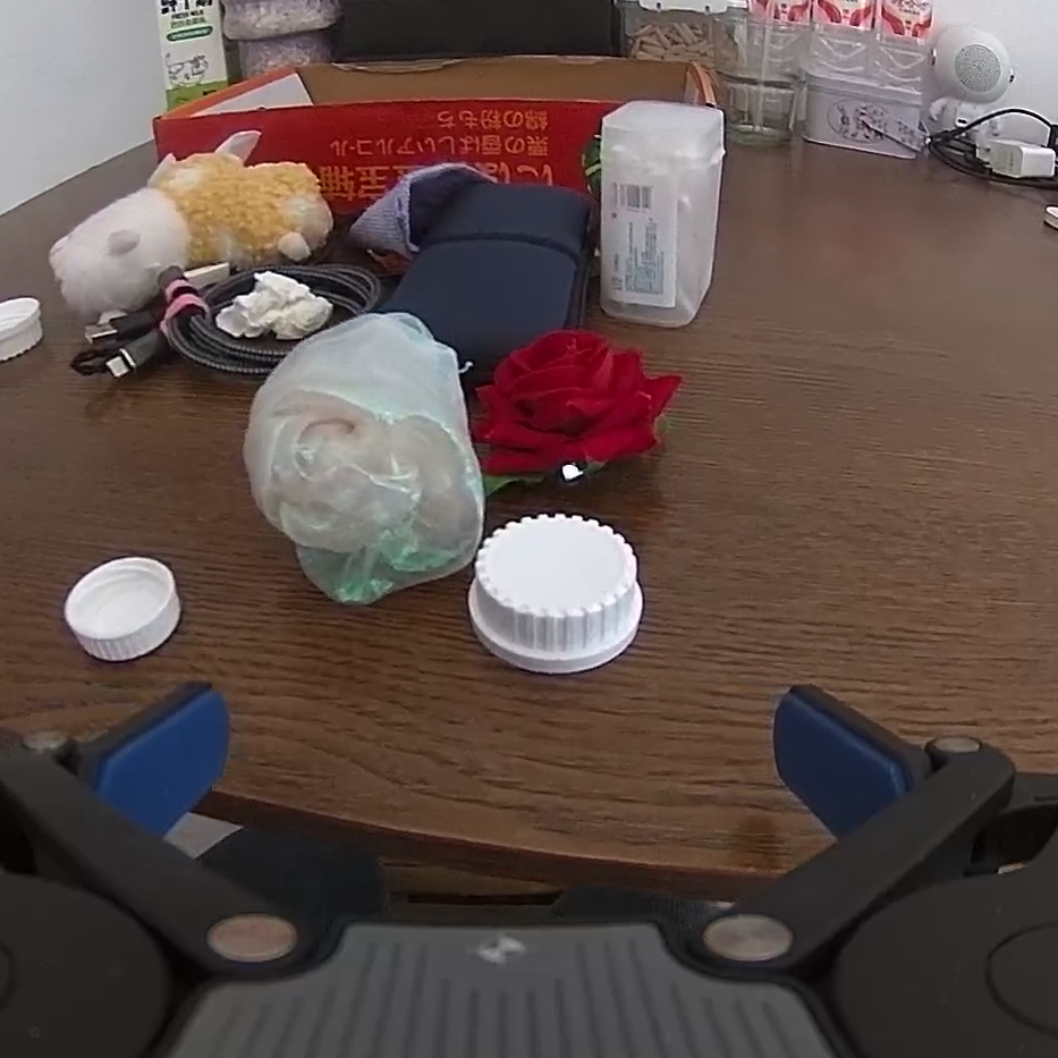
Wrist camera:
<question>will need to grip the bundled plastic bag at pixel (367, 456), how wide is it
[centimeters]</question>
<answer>5.5 cm.</answer>
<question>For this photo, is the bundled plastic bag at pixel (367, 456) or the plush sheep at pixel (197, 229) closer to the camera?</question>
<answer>The bundled plastic bag.</answer>
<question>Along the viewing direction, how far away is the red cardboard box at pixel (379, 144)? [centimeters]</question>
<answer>43.3 cm.</answer>
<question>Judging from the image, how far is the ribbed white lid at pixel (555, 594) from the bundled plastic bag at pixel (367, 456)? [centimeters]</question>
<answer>5.2 cm.</answer>
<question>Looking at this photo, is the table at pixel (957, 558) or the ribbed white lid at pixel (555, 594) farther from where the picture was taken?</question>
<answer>The table.</answer>
